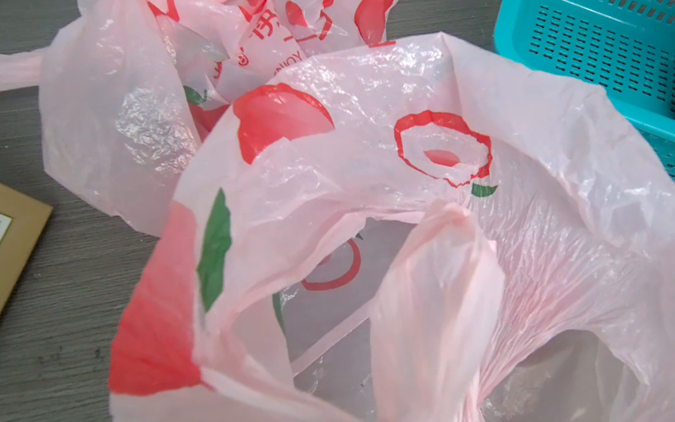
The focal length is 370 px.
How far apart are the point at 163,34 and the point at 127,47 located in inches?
0.72

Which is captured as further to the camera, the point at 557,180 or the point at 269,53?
the point at 269,53

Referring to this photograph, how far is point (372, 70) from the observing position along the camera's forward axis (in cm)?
16.7

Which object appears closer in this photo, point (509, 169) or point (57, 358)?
point (509, 169)

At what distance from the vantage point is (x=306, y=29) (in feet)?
0.772

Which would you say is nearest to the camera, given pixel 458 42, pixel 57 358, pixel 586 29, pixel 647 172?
pixel 647 172

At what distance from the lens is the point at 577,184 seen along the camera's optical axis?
0.463 feet

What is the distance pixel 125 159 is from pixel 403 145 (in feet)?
0.487

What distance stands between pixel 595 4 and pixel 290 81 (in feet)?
1.370

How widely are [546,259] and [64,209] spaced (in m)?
0.339

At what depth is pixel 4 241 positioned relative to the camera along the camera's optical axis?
279 millimetres

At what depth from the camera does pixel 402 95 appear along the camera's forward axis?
0.533ft

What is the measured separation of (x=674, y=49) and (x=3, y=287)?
0.649 m

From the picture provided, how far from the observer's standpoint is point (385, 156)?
0.158 meters

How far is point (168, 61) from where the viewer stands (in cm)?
20.7

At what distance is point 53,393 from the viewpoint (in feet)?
0.848

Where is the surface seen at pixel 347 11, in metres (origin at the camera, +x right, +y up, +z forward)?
(0.008, 0.114, 0.243)

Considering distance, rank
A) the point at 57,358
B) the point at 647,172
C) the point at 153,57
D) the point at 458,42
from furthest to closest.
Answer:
the point at 57,358, the point at 153,57, the point at 458,42, the point at 647,172

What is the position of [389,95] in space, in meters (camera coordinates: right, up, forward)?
(0.023, 0.045, 0.163)

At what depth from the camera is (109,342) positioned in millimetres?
271

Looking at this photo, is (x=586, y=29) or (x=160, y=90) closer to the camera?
(x=160, y=90)

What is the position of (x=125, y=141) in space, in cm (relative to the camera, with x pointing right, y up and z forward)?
(-10.8, 3.2, 21.0)

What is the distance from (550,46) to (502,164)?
1.029 feet
